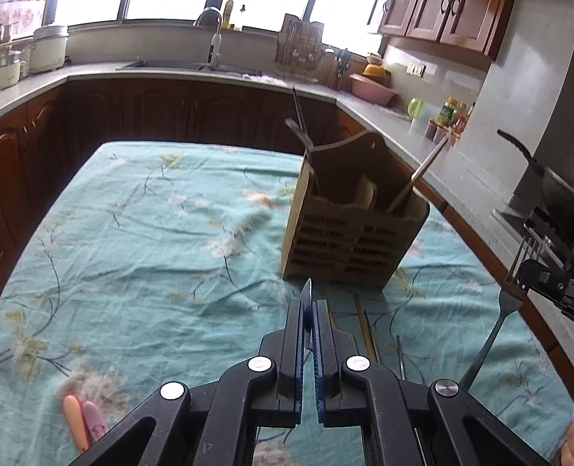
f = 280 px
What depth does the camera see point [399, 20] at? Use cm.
117.0cm

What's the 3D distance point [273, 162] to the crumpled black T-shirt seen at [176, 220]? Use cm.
not in the image

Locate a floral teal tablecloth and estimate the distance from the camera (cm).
[156, 252], 32.3cm

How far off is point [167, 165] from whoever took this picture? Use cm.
49.1cm

